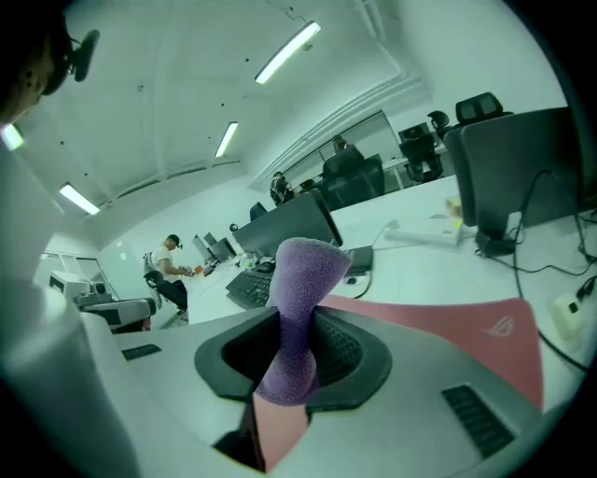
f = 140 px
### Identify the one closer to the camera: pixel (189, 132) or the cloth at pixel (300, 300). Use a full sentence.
Of pixel (189, 132) and the cloth at pixel (300, 300), the one in front from the camera's view is the cloth at pixel (300, 300).

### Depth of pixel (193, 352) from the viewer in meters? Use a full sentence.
From where the picture was taken, pixel (193, 352) is about 0.04 m away.

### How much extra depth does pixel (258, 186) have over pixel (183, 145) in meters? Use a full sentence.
With pixel (183, 145) set to zero depth, pixel (258, 186) sits at 2.28 m.

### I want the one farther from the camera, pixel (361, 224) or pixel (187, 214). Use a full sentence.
Depth comparison of pixel (361, 224) and pixel (187, 214): the farther is pixel (187, 214).

